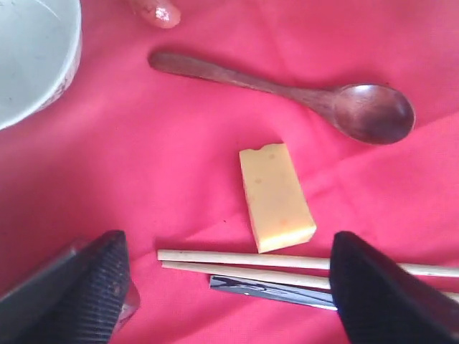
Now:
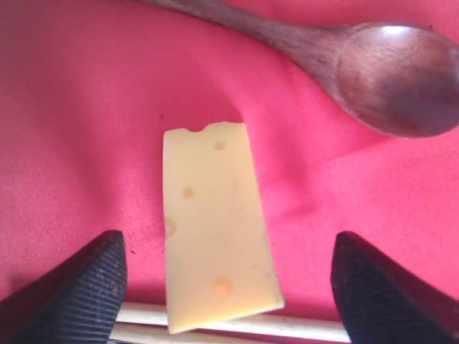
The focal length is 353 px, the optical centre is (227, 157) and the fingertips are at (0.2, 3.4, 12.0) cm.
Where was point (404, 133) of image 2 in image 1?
[377, 142]
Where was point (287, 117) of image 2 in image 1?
[309, 139]
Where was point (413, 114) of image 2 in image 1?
[381, 132]
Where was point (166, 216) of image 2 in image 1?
[248, 192]
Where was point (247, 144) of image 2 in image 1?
[287, 155]
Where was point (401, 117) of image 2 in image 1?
[375, 134]
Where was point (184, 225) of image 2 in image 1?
[258, 196]
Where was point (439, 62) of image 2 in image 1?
[392, 103]
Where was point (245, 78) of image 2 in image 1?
[283, 119]
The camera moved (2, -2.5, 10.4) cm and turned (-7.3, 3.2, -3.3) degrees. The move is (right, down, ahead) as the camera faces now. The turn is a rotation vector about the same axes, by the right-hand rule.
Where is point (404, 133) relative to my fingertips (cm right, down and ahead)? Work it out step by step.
In image 1: (377, 142)
Lens distortion: small
With the camera's turn undone = (377, 142) rotated by (7.3, -3.2, 3.3) degrees = (358, 105)
Disparity in x = 358 − 404 = -46 px
Pixels from centre = 358 − 227 = 131 px
Depth = (focal length × move right − pixels from centre × move ahead) ÷ disparity = (353 × 2 − 131 × 10.4) ÷ (-46) = (706 − 1362.4) ÷ (-46) = -656.4 ÷ (-46) = 14.3 cm
Right of the camera = (x − centre x) × depth ÷ focal length = (404 − 227) × 14.3 ÷ 353 = 7.2 cm
Down from the camera = (y − centre y) × depth ÷ focal length = (133 − 157) × 14.3 ÷ 353 = -1.0 cm
Offset = (right, down, depth) − fingertips = (7.2, -1.0, 14.3) − (0.2, 3.4, 12.0) = (7.0, -4.4, 2.3) cm
Between the fingers? no
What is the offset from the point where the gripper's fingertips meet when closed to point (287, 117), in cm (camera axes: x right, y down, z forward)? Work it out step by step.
In image 1: (309, 139)
Lens distortion: small, but the shift is too small to rely on once the turn is undone
Depth ≈ 14.1 cm
Right of the camera = (x − centre x) × depth ÷ focal length = (287 − 227) × 14.1 ÷ 353 = 2.4 cm
Down from the camera = (y − centre y) × depth ÷ focal length = (117 − 157) × 14.1 ÷ 353 = -1.6 cm
Offset = (right, down, depth) − fingertips = (2.4, -1.6, 14.1) − (0.2, 3.4, 12.0) = (2.2, -5.0, 2.1) cm
Between the fingers? no
